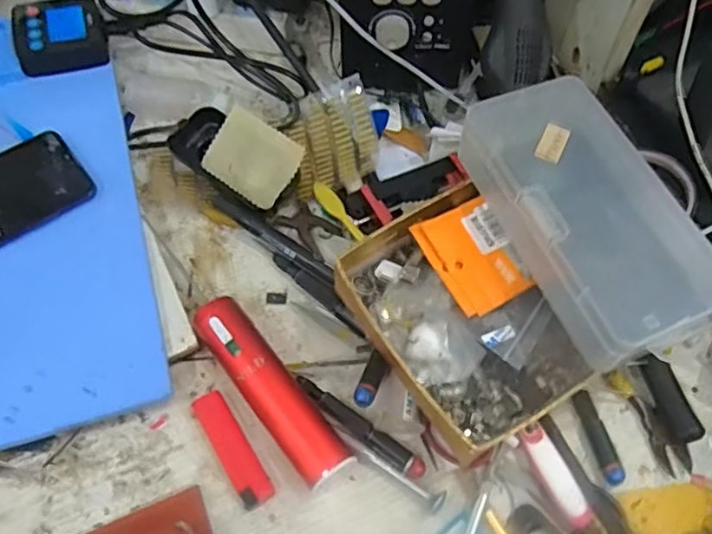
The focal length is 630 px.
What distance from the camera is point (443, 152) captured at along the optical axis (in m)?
0.52

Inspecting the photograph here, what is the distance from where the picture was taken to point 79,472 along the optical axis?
41.9 centimetres

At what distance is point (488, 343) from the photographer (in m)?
0.38

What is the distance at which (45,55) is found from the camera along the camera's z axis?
0.55 m

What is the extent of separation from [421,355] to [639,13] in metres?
0.34

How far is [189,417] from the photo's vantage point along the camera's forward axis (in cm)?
43.4

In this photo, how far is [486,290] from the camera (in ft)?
1.32

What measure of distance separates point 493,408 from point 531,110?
0.20 m

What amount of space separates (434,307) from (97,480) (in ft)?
0.80

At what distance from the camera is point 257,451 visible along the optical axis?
0.42 meters

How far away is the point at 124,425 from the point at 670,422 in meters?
0.36

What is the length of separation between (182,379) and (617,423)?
30.3cm

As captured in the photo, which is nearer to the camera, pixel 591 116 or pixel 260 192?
pixel 591 116

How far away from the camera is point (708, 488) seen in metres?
0.40

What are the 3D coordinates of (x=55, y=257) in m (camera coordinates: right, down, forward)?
(-0.215, -0.007, 0.467)

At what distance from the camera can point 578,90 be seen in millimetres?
415

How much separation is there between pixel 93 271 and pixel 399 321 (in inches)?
8.84

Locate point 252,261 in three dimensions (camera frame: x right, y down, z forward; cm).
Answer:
(-7.9, -0.4, 49.3)

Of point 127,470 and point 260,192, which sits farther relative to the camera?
point 260,192

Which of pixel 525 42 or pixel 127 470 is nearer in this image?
pixel 127 470

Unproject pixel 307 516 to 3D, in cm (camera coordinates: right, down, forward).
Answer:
(-3.0, 15.8, 40.2)
